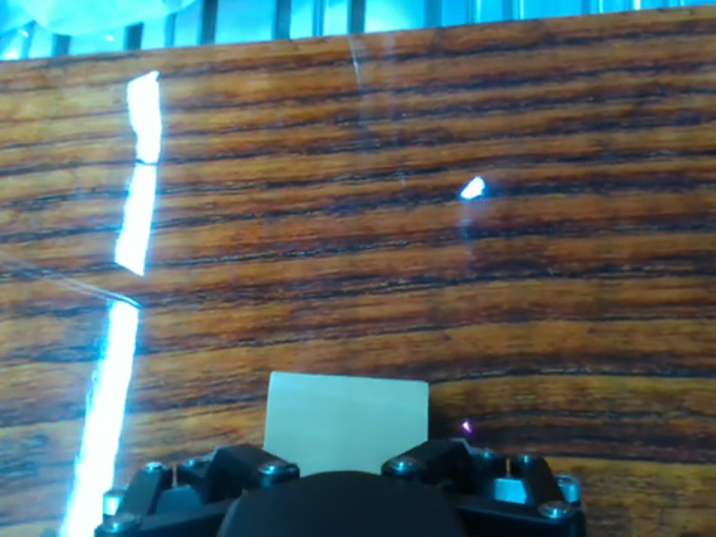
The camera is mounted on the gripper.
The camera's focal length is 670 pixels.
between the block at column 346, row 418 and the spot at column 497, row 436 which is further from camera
The spot at column 497, row 436.
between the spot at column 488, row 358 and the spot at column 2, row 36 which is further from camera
The spot at column 2, row 36.
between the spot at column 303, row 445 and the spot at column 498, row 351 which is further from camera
The spot at column 498, row 351.
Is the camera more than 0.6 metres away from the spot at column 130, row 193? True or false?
False.
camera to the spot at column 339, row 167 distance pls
0.334 metres.
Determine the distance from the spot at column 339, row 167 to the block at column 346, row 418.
0.137 metres.
